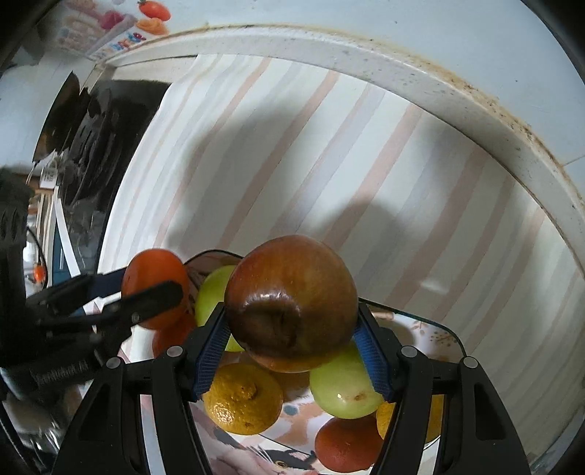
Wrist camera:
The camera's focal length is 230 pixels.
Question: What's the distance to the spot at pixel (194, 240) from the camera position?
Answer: About 205 mm.

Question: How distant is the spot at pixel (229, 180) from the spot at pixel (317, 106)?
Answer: About 101 mm.

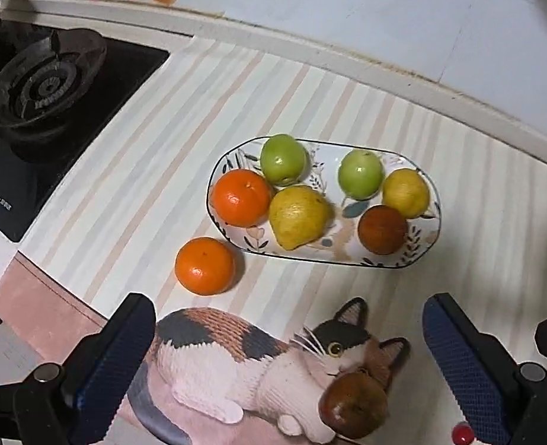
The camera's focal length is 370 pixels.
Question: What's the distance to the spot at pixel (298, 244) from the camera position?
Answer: About 378 mm.

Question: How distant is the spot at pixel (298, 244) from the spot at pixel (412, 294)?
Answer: About 142 mm.

